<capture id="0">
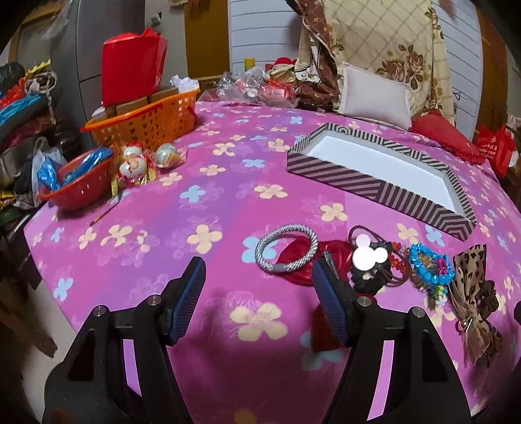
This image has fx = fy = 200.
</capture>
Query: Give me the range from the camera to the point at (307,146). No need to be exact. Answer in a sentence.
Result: The point at (307,146) sits about 14 inches away.
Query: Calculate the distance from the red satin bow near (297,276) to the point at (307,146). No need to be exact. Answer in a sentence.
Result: The distance is about 10 inches.
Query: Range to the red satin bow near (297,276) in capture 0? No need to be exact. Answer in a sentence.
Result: The red satin bow near (297,276) in capture 0 sits about 7 inches away.
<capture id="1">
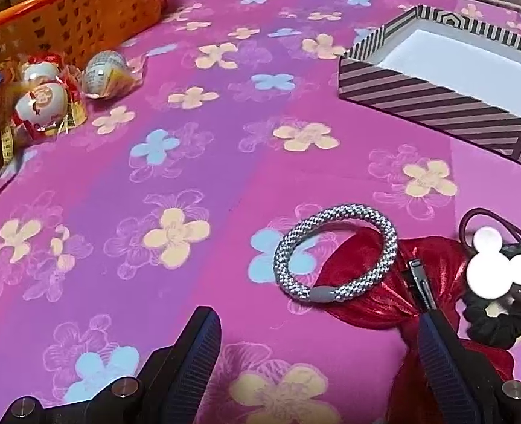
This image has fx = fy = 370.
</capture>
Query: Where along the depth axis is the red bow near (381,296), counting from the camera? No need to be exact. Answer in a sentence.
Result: The depth is 6 inches.
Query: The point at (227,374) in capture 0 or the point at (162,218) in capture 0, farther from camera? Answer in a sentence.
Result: The point at (162,218) in capture 0 is deeper.
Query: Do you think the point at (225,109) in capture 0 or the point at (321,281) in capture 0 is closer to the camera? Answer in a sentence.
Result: The point at (321,281) in capture 0 is the nearer one.
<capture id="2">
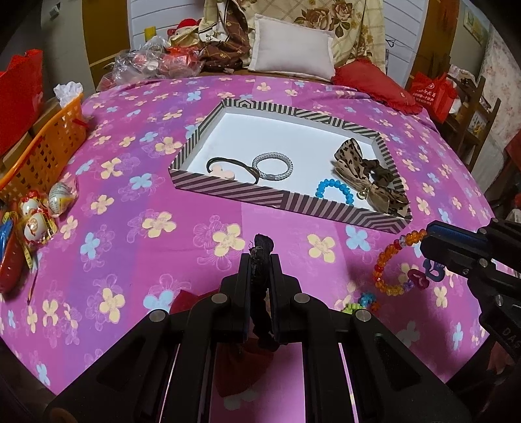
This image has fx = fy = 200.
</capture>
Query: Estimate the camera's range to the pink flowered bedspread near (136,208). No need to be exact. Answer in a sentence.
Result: It's roughly 9 inches from the lens.
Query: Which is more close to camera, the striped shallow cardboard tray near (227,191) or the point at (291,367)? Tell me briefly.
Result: Closer: the point at (291,367)
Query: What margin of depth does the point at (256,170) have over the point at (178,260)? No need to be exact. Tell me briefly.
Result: Close to 3 inches.
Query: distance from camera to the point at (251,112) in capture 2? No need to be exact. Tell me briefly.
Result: 15 inches.
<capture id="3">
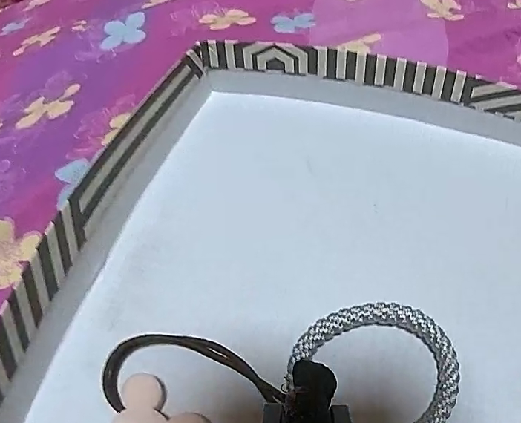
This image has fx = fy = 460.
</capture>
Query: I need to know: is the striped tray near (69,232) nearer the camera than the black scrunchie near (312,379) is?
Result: Nope.
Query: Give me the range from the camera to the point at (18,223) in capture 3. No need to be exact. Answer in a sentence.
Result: I'd estimate 8 inches.
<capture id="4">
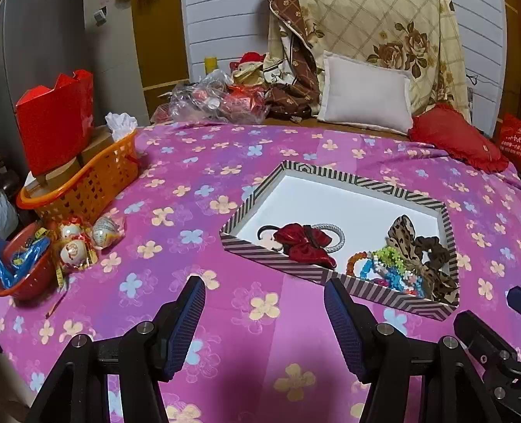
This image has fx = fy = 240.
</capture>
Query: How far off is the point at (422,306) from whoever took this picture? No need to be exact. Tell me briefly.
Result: Somewhere near 8 inches.
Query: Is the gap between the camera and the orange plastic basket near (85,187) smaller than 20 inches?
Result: Yep.
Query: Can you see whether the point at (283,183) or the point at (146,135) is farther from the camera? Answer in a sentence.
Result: The point at (146,135) is further.
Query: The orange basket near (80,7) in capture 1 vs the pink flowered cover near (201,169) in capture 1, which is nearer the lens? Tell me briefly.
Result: The pink flowered cover, by the look of it.
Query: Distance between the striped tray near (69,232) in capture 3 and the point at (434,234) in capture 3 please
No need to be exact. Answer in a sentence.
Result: It's about 6 inches.
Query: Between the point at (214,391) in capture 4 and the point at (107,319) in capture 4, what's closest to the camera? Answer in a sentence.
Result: It's the point at (214,391) in capture 4.
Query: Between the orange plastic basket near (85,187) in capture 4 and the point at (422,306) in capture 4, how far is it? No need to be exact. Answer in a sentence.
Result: They're about 23 inches apart.
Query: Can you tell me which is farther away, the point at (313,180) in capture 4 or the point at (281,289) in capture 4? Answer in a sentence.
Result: The point at (313,180) in capture 4 is further away.
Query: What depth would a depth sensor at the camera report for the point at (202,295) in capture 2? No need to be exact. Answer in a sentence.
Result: It's 7 inches away.
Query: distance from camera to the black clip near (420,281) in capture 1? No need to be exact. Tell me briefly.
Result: 6 inches from the camera.
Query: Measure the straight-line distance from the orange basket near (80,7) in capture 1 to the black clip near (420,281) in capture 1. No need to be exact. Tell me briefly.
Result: Around 17 inches, point to point.
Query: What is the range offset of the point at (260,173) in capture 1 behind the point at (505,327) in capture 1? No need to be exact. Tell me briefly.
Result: About 4 inches.
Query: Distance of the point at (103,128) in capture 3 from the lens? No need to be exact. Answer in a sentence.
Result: Its depth is about 10 inches.
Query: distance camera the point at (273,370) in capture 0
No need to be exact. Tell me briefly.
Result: Maybe 4 inches.
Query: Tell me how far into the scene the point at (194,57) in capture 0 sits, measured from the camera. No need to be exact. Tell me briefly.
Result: Roughly 41 inches from the viewpoint.
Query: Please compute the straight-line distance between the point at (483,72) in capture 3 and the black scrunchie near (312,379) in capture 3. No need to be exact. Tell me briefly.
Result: ~10 inches
